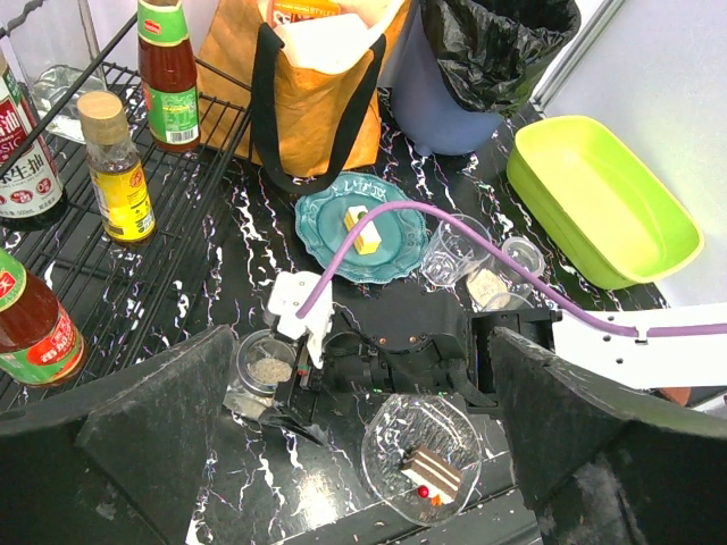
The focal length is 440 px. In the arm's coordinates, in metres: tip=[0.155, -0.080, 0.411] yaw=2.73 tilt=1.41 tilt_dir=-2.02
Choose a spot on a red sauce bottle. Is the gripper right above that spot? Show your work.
Red sauce bottle: pixel (167, 67)
Where the gripper would land: (261, 476)
Error right in the picture ≈ -0.147 m
Error up in the picture ≈ 0.314 m
Picture right, in the arm's axes = (cos(yaw), sin(yaw)) = (cos(2.73), sin(2.73)) = (-0.916, 0.400)
Picture up, in the arm's axes = (-sin(yaw), cos(yaw)) = (-0.400, -0.916)
Move = error right × picture right + error up × picture up = -0.147 × (-0.916, 0.400) + 0.314 × (-0.400, -0.916) = (0.009, -0.346) m
New position = tip + move = (0.155, -0.080) + (0.009, -0.346) = (0.164, -0.426) m
Length of the move = √(0.009² + (-0.346)²) = 0.346 m
Lined up (within 0.02 m)? 0.346 ≥ 0.02, so no
